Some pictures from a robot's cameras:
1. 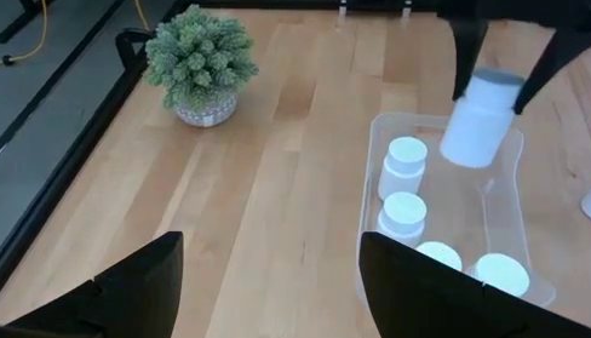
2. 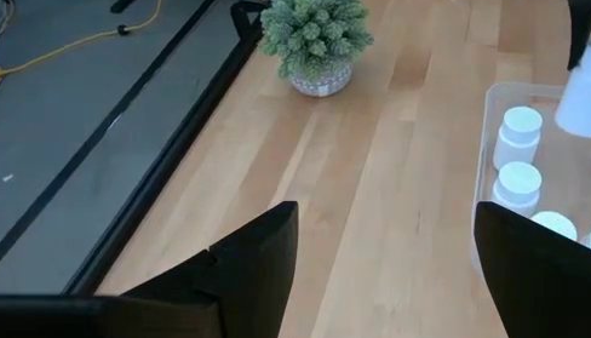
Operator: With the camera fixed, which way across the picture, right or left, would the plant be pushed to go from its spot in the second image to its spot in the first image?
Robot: Left
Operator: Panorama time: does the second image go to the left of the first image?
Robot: Yes
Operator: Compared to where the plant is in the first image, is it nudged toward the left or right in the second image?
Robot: Right
